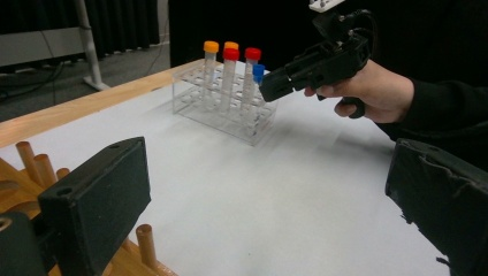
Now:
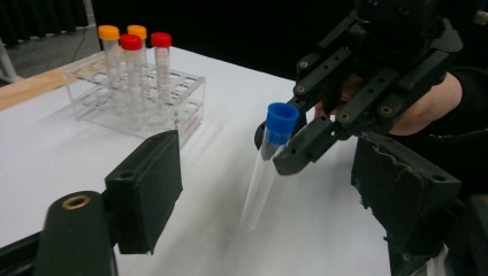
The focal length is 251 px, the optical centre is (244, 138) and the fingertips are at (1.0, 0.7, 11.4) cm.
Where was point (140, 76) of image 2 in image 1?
[231, 81]
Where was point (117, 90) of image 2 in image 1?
[213, 91]
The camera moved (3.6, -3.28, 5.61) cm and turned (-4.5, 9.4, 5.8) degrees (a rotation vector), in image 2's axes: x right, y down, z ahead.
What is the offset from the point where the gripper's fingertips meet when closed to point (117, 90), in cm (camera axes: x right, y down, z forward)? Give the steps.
Match in image 1: (213, 91)
Lens distortion: small
Without the rotation = (213, 91) rotated by (4.5, -9.4, -5.8) degrees = (163, 74)
Disparity in x = 163 - 117 = 46 px
Pixels from centre = 163 - 244 = -81 px
Depth = (focal length × move right - pixels from centre × move ahead) / disparity = (251 × 3.6 - (-81) × 5.61) / 46 = (903.6 - (-454.41)) / 46 = 1358.01 / 46 = 29.5 cm
Right of the camera = (x - centre x) × depth / focal length = (117 - 244) × 29.5 / 251 = -14.9 cm
Down from the camera = (y - centre y) × depth / focal length = (90 - 138) × 29.5 / 251 = -5.6 cm
Offset = (right, down, depth) - fingertips = (-14.9, -5.6, 29.5) - (1.0, 0.7, 11.4) = (-15.9, -6.3, 18.1) cm
Is that point where the fingertips would close? no
